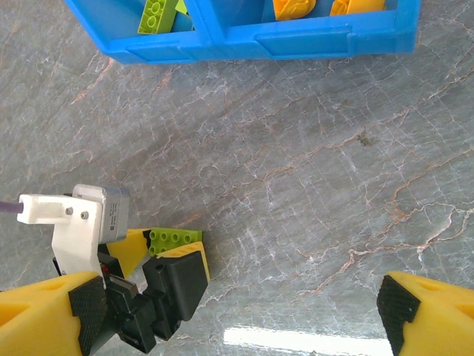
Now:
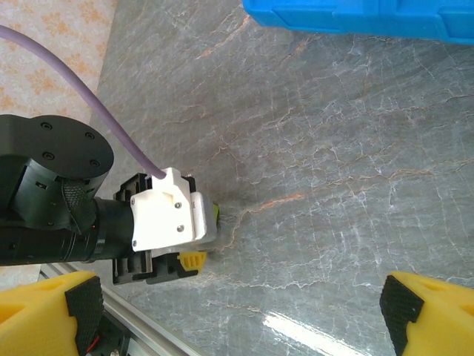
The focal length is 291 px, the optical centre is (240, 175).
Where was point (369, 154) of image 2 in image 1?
[243, 163]
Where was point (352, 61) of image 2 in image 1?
[212, 84]
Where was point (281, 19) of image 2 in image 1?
[139, 56]
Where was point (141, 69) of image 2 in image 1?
[14, 123]
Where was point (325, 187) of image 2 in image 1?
[216, 201]
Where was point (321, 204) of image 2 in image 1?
[216, 217]
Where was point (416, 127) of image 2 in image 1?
[273, 131]
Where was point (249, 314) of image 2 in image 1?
[179, 343]
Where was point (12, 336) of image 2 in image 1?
on the gripper
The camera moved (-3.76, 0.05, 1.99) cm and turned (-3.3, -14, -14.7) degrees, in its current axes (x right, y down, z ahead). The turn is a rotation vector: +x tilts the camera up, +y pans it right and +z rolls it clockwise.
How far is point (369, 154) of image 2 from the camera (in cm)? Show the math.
Match in image 1: (243, 163)
Lens distortion: small
With the camera's turn undone = (243, 163) rotated by (3.3, 14, 14.7) degrees = (320, 156)
Disparity in x = 320 - 369 = -49 px
Pixels from centre = 320 - 240 = 80 px
Depth = (focal length * move right - pixels from centre * move ahead) / disparity = (291 * (-3.76) - 80 * 1.99) / (-49) = (-1094.16 - 159.2) / (-49) = -1253.36 / (-49) = 25.6 cm
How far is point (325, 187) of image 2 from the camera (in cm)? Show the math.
Match in image 1: (216, 201)
Lens distortion: small
With the camera's turn undone = (216, 201) rotated by (3.3, 14, 14.7) degrees = (283, 187)
Disparity in x = 283 - 325 = -42 px
Pixels from centre = 283 - 240 = 43 px
Depth = (focal length * move right - pixels from centre * move ahead) / disparity = (291 * (-3.76) - 43 * 1.99) / (-42) = (-1094.16 - 85.57) / (-42) = -1179.73 / (-42) = 28.1 cm
